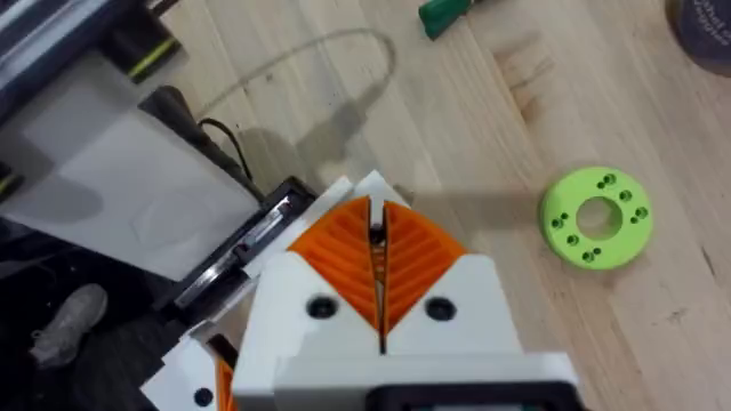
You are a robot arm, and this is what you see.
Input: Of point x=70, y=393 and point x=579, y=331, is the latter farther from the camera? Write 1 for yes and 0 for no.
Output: 0
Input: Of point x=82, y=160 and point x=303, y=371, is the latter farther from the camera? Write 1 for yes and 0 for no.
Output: 0
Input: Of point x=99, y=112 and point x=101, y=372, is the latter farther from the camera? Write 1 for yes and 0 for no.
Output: 1
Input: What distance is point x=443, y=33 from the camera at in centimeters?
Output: Looking through the camera, point x=443, y=33 is about 39.0 cm away.
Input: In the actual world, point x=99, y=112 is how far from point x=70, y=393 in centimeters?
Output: Straight-line distance, point x=99, y=112 to point x=70, y=393: 177.6 cm.
